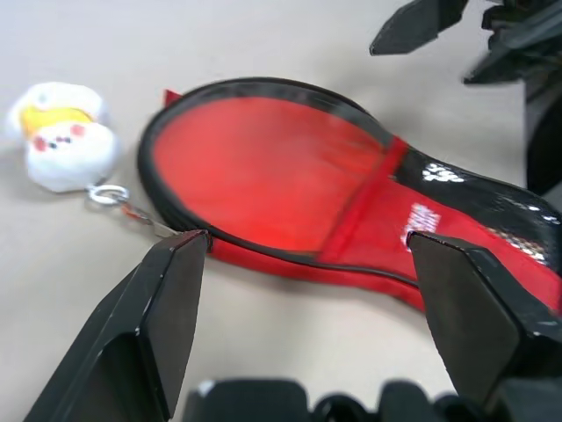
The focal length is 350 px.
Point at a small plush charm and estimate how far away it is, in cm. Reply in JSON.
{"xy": [59, 119], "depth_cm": 20.1}
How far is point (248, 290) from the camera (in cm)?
18.1
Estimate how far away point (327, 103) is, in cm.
28.3
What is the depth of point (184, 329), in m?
0.08
